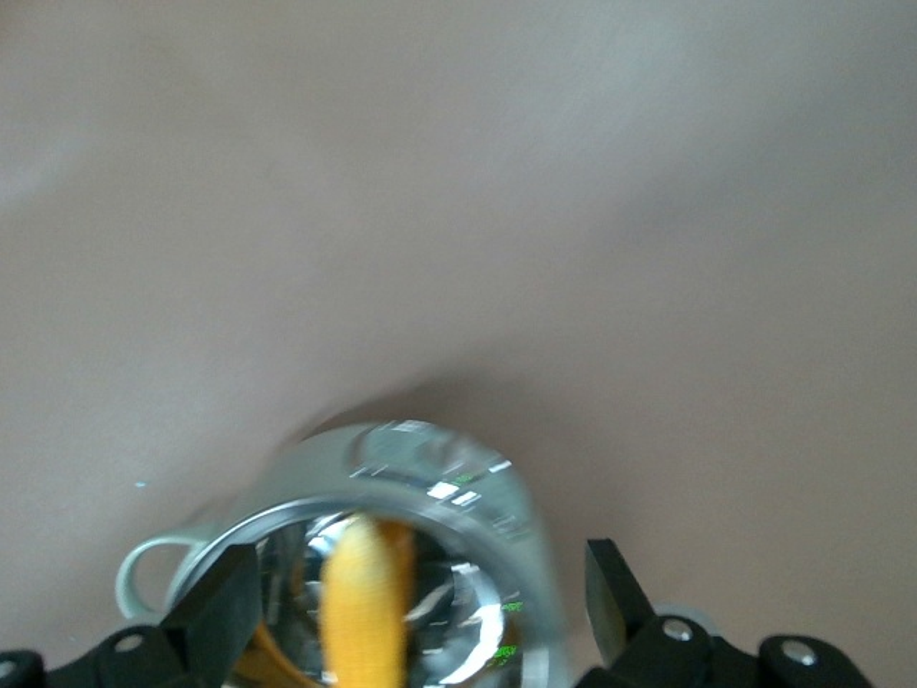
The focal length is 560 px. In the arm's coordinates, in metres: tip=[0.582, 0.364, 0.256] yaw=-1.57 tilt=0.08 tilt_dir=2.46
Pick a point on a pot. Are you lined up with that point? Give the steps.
Pot: at (473, 495)
Where the gripper would land: (460, 367)
Gap right in the picture ≈ 0.011 m
Gap up in the picture ≈ -0.051 m
Picture right, in the arm's axes = (cos(yaw), sin(yaw)) = (cos(-1.57), sin(-1.57)) = (0.001, -1.000)
Picture up, in the arm's axes = (-sin(yaw), cos(yaw)) = (1.000, 0.001)
Move = gap right × picture right + gap up × picture up = 0.011 × (0.001, -1.000) + (-0.051) × (1.000, 0.001) = (-0.051, -0.011) m
Goal = tip + move = (0.582, 0.364) + (-0.051, -0.011) = (0.531, 0.353) m
Distance to move = √((-0.051)² + (-0.011)²) = 0.052 m
Lined up (within 0.02 m)? 0.052 ≥ 0.02, so no
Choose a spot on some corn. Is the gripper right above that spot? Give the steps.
Corn: at (366, 609)
Where the gripper would land: (460, 367)
Gap right in the picture ≈ -0.047 m
Gap up in the picture ≈ -0.107 m
Picture right, in the arm's axes = (cos(yaw), sin(yaw)) = (cos(-1.57), sin(-1.57)) = (0.001, -1.000)
Picture up, in the arm's axes = (-sin(yaw), cos(yaw)) = (1.000, 0.001)
Move = gap right × picture right + gap up × picture up = -0.047 × (0.001, -1.000) + (-0.107) × (1.000, 0.001) = (-0.107, 0.047) m
Goal = tip + move = (0.582, 0.364) + (-0.107, 0.047) = (0.475, 0.411) m
Distance to move = √((-0.107)² + 0.047²) = 0.117 m
Lined up (within 0.02 m)? 0.117 ≥ 0.02, so no
